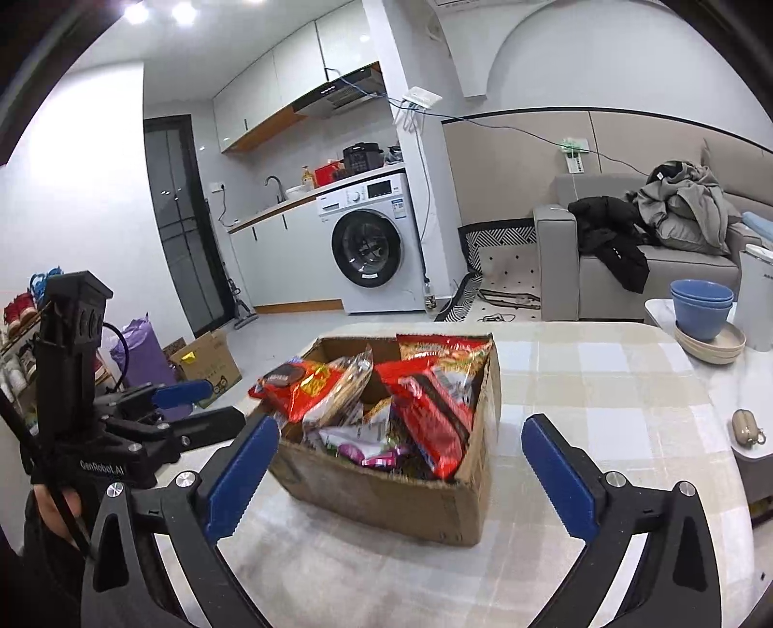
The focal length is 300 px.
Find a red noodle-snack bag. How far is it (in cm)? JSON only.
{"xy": [438, 421], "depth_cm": 16.1}
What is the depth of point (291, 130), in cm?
230.2
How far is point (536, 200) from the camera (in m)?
1.921
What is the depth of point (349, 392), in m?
0.224
